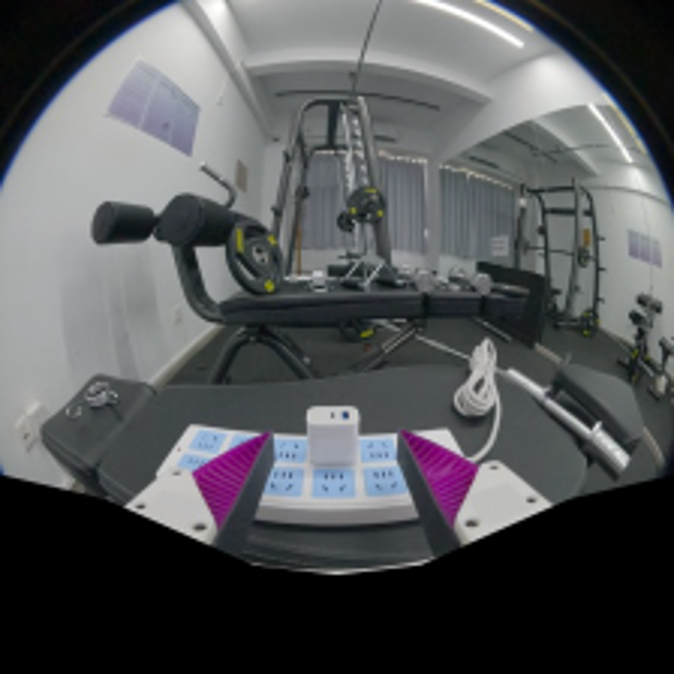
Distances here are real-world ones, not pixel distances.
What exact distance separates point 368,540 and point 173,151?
1863 mm

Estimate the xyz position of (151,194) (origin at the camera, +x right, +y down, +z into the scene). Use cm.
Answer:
(-100.5, -76.9, 98.6)

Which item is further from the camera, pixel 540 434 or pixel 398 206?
pixel 398 206

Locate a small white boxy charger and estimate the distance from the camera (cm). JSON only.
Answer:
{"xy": [329, 422], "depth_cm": 21.0}

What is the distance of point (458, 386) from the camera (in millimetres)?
396

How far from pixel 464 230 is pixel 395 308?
14.831ft

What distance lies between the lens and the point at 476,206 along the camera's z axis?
161.75 inches

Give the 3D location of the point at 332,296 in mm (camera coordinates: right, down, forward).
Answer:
(-15, -117, 775)

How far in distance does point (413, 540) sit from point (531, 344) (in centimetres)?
247.4

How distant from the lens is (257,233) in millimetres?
811

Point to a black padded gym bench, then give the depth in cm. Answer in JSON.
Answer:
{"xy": [257, 287], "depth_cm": 77.8}

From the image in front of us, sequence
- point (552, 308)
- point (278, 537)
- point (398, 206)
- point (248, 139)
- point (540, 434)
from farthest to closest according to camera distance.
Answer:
point (398, 206) > point (552, 308) > point (248, 139) > point (540, 434) > point (278, 537)

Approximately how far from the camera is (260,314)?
2.507 ft

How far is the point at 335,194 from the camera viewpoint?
13.132 ft

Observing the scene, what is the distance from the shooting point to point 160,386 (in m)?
1.26

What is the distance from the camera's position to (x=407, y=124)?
3341mm

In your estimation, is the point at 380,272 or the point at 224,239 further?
the point at 380,272

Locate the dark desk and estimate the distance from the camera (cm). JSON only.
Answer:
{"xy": [166, 422], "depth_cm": 29.7}

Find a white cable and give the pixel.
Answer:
(485, 383)

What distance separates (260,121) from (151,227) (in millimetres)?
3066

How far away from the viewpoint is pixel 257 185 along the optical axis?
3.08 metres
